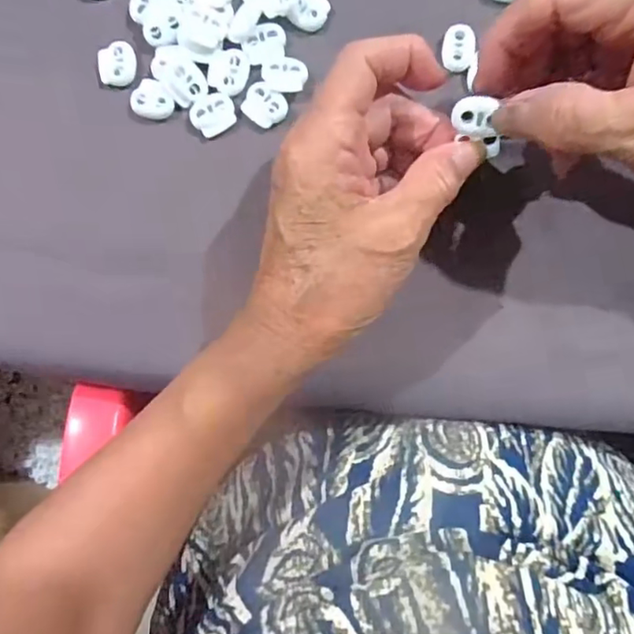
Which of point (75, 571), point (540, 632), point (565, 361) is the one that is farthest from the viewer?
point (565, 361)

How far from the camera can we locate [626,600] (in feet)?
0.693

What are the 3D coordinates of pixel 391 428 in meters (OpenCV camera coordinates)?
(0.038, 0.056, 0.287)

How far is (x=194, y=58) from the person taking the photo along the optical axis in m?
0.280

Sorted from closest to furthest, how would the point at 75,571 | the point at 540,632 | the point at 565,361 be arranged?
the point at 540,632
the point at 75,571
the point at 565,361

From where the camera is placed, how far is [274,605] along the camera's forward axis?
0.242 meters

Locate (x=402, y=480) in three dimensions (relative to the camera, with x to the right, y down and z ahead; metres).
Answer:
(0.039, 0.074, 0.258)

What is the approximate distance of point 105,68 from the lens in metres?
0.287

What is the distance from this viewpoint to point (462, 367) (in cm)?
26.8

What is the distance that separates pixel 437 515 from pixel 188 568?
15.1cm

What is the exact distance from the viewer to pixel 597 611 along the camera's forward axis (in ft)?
0.663

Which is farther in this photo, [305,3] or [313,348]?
[305,3]

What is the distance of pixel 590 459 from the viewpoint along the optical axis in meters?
0.273

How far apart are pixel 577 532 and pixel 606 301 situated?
0.102m

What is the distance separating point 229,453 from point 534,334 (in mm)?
148

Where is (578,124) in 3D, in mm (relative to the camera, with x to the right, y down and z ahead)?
(92, -67, 199)

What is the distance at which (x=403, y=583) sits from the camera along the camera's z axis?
0.713ft

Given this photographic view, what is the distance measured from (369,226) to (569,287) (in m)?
0.112

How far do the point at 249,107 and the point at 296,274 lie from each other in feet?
0.375

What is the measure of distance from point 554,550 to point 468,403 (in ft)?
0.232

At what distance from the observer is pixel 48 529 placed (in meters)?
0.237

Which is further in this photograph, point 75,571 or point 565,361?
point 565,361

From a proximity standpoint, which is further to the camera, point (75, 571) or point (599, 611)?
point (75, 571)
